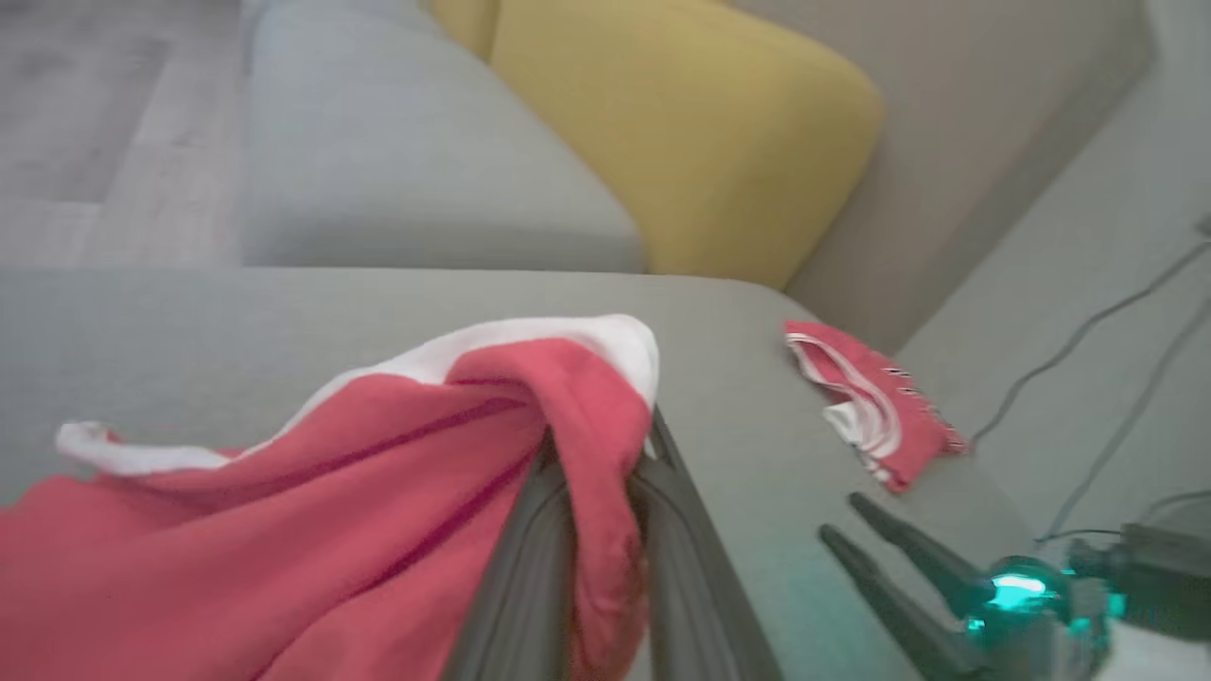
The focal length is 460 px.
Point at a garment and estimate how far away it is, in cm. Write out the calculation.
Position in the image: (885, 419)
Edge pixels: (806, 322), (925, 467)
Size in pixels = √((925 - 806)² + (467 - 322)²) = 188 px
Real size ≈ 19.3 cm
Depth = focal length · real size / size in pixels = 460 · 19.3 / 188 = 47.2 cm
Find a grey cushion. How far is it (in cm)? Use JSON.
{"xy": [410, 173], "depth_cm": 61.5}
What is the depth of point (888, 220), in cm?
81.0
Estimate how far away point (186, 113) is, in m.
1.26
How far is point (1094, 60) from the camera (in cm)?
57.7
